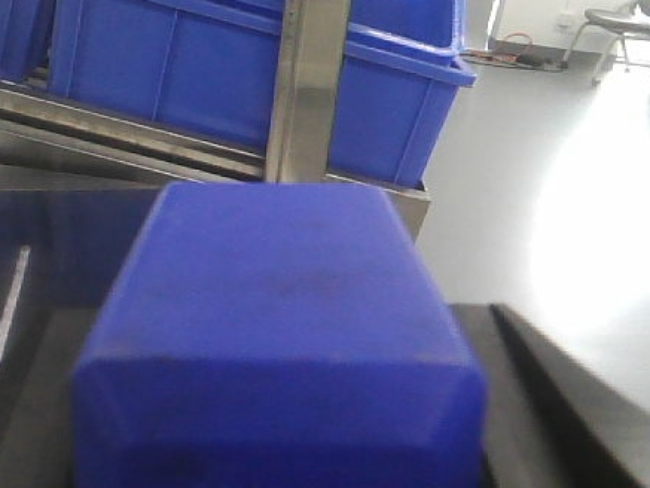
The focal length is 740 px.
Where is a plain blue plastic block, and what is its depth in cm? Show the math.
Position in the image: (278, 380)
Edges: (79, 360), (475, 360)
Span in the image = 475 - 79 = 396 px
True span: about 3.9 cm
Distance from the camera = focal length * true span / span in the image = 740 * 3.9 / 396 = 7.3 cm
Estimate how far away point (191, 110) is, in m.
0.844
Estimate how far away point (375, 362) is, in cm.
7.2
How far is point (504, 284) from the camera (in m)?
2.122
